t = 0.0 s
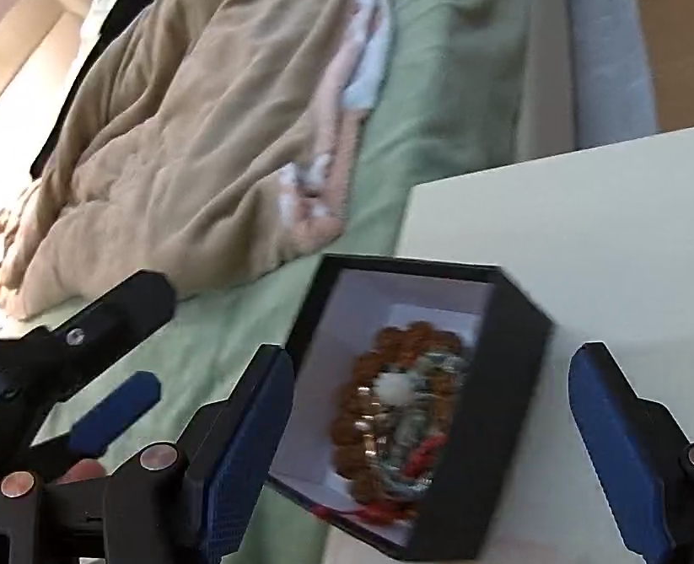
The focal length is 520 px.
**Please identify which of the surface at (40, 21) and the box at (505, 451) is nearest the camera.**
the box at (505, 451)

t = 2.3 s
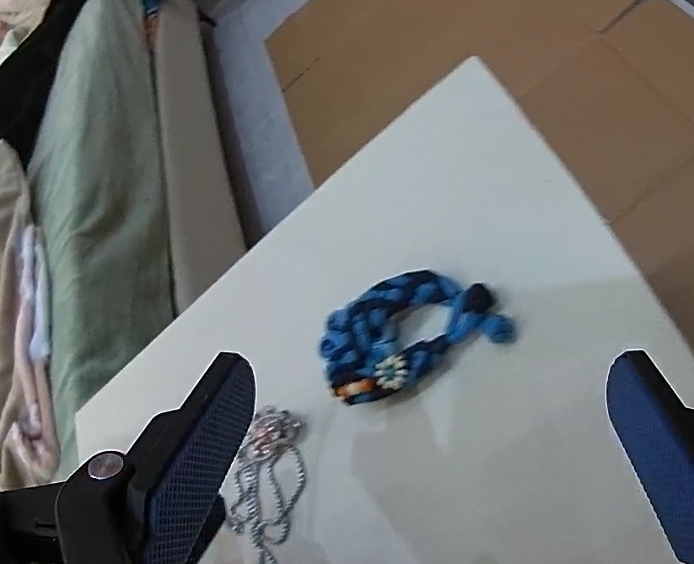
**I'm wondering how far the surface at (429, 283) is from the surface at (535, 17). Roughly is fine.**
745 mm

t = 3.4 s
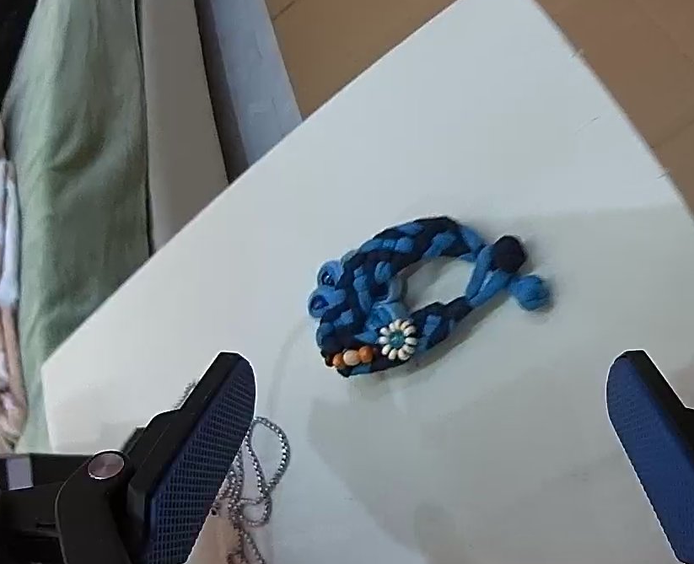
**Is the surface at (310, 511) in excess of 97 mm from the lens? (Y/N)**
Y

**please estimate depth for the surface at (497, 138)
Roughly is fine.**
176 mm

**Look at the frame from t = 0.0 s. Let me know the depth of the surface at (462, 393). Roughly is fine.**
179 mm

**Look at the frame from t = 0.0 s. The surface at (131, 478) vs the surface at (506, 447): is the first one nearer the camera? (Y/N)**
Y

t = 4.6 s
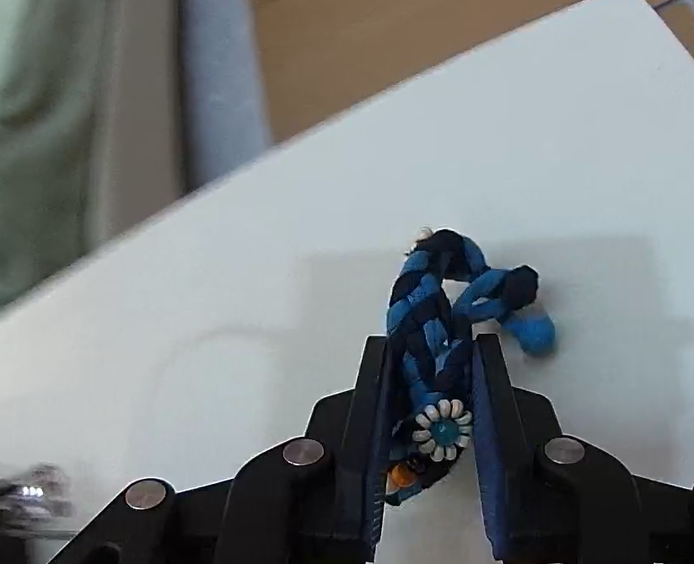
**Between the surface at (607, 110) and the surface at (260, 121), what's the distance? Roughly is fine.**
771 mm

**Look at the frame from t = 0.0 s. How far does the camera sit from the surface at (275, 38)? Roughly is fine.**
494 mm

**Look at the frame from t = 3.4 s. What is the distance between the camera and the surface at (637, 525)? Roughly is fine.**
128 mm

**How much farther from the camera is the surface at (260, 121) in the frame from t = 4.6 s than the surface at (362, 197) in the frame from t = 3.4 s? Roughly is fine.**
635 mm

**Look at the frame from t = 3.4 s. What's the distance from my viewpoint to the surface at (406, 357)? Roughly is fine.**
174 mm

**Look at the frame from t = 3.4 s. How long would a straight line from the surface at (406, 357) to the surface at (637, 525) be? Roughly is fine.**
95 mm

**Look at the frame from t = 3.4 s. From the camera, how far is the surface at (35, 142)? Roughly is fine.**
559 mm

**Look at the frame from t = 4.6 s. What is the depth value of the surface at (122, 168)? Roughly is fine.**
609 mm

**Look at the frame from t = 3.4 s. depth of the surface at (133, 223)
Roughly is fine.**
608 mm

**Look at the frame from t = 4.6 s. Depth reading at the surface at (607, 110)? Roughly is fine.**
144 mm

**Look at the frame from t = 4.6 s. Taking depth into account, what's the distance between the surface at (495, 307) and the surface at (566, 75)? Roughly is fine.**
87 mm

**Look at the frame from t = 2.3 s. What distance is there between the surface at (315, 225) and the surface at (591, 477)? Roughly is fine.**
187 mm

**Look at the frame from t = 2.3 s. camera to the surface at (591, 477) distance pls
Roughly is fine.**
161 mm

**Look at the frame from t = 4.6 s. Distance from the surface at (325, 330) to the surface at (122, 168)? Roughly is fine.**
542 mm

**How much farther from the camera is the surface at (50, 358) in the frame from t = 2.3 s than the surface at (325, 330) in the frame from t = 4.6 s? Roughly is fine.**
347 mm

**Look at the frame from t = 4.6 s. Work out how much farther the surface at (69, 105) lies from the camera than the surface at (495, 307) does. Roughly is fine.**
416 mm

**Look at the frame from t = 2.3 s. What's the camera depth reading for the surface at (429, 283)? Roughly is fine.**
214 mm

